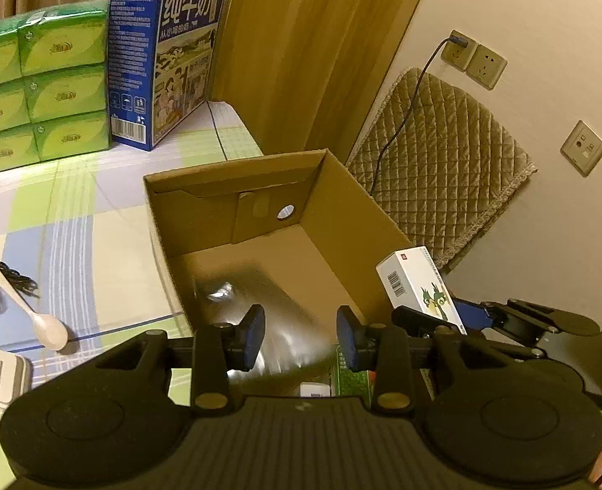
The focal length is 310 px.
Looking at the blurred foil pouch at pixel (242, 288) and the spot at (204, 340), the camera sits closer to the spot at (204, 340).
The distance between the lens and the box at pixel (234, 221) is 14.3 inches.
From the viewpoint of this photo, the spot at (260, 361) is 12.3 inches away.
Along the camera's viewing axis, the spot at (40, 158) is 14.4 inches out.
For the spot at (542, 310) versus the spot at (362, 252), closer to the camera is the spot at (542, 310).
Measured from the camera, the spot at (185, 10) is 13.7 inches away.
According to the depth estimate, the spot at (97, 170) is 15.9 inches from the camera.
